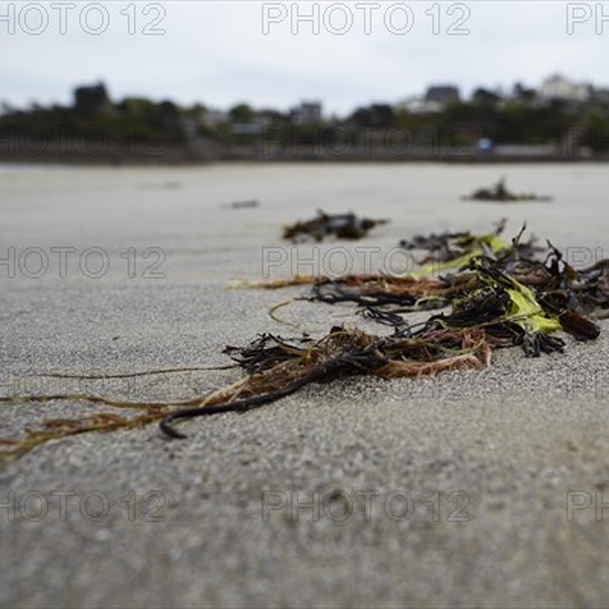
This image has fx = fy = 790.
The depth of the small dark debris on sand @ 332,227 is 73.0 inches.
